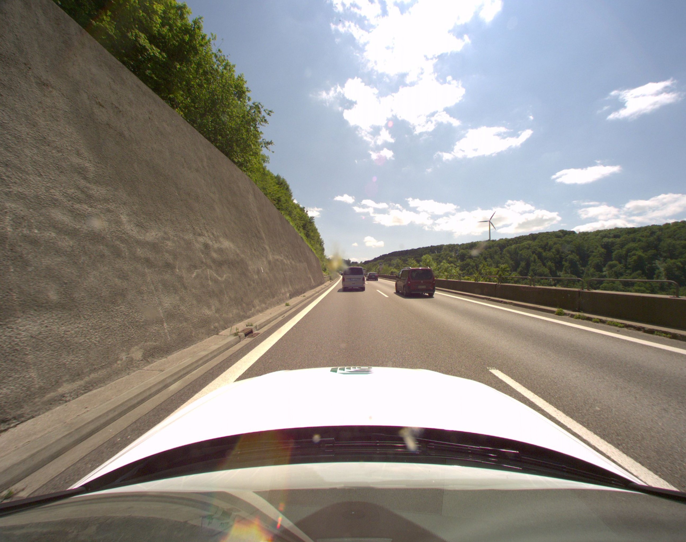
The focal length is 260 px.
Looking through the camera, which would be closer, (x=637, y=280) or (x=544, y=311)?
(x=637, y=280)

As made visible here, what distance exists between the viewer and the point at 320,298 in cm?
1437

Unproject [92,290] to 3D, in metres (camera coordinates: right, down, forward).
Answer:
(-3.40, 0.28, 3.42)

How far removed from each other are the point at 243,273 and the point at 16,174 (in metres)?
5.43

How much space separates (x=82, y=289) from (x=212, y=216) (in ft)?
14.8

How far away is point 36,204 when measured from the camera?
3.07 metres

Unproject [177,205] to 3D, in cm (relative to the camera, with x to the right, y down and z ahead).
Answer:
(-392, -146, 591)

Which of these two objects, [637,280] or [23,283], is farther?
[637,280]

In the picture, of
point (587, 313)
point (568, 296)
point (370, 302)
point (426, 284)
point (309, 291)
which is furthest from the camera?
point (309, 291)

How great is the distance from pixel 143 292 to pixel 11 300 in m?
1.62

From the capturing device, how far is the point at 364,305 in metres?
11.5

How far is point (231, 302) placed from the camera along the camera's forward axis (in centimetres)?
699

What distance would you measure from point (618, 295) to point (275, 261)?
12.4 metres

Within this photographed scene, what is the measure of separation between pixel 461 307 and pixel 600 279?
4.35 m

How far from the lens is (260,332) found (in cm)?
646

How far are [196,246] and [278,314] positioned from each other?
3573 millimetres

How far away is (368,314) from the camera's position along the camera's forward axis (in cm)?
900

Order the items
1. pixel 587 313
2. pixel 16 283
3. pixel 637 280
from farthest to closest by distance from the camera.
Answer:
pixel 587 313, pixel 637 280, pixel 16 283

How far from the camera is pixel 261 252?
34.9ft

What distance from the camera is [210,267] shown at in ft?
21.1

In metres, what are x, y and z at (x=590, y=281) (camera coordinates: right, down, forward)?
(8.11, 0.41, 8.59)

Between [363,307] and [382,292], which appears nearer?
[363,307]

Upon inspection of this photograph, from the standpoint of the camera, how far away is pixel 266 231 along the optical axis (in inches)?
488
